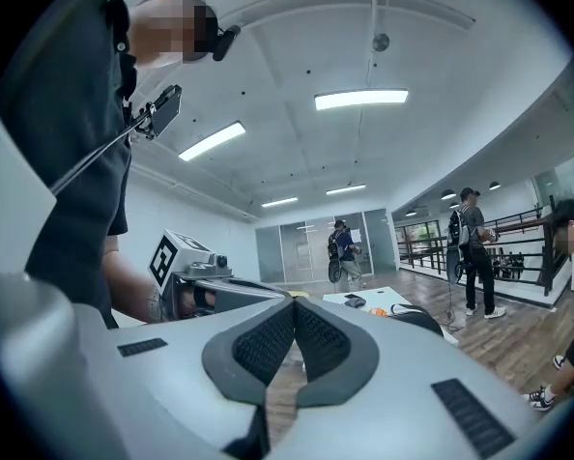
the point at [273, 110] depth (m): 2.20
the point at [262, 123] observed depth (m): 2.47
point-to-point distance the point at [253, 184]–the point at [273, 110] (m): 2.90
camera range to the point at [296, 157] (m): 3.64
3D dist the point at [268, 165] to the point at [287, 235] (m): 2.68
closer to viewer the point at [287, 235] vs the point at [215, 287]: point at [215, 287]
distance camera to the point at [268, 165] (m): 3.93
